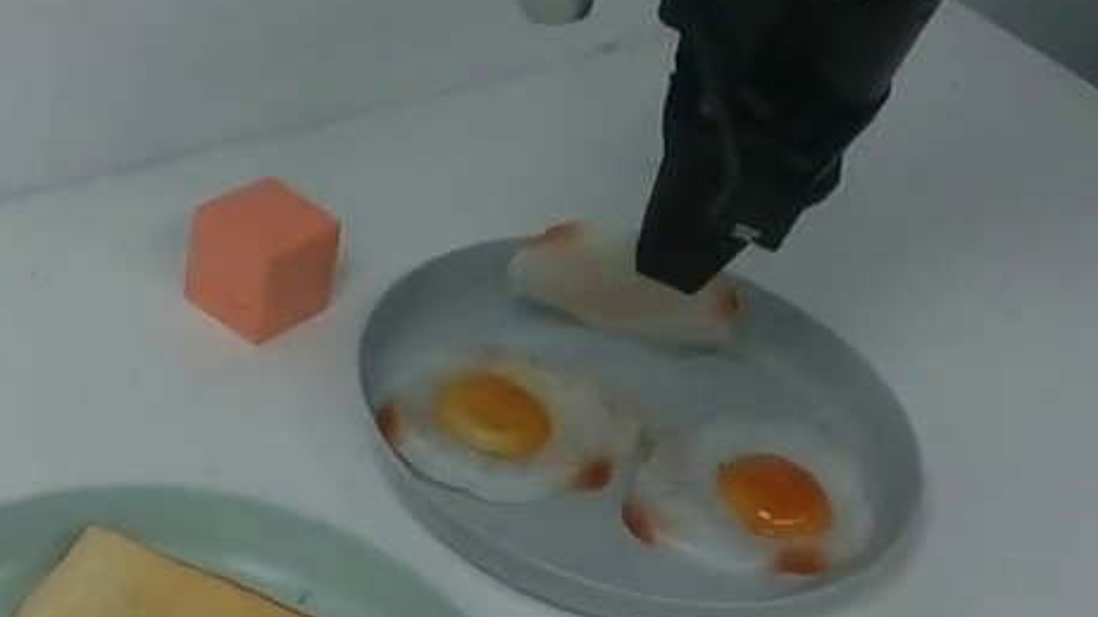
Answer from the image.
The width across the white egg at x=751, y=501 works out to eight centimetres.
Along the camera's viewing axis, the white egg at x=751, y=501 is seventy centimetres out.
